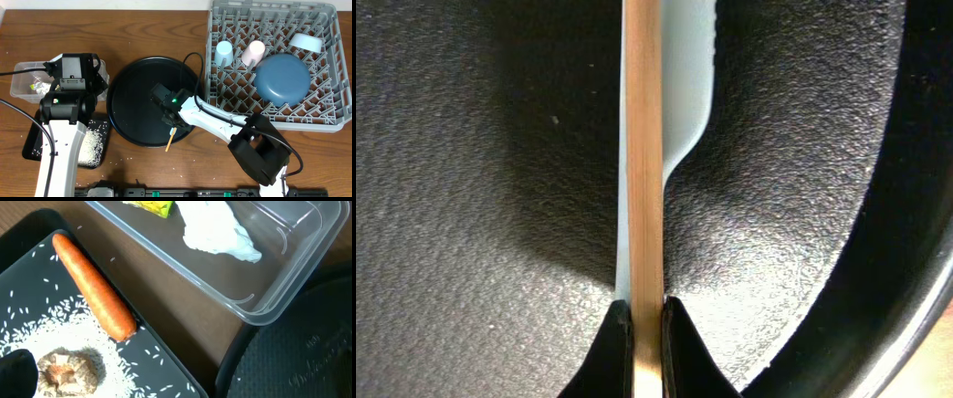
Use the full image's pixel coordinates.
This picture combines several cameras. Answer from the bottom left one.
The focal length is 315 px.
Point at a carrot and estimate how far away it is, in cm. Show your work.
Position in the image: (95, 286)
Opposite edges: (81, 293), (104, 278)
Size in the image = sqrt((104 - 81)**2 + (293 - 278)**2) = 27 px
Actual size ~ 2.8 cm
Depth = focal length * actual size / size in the image = 315 * 2.8 / 27 = 32.7 cm
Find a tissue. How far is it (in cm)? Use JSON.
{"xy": [214, 229], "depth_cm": 31.6}
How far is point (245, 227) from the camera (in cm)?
34.8
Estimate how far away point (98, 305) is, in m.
0.313
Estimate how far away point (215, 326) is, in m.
0.324
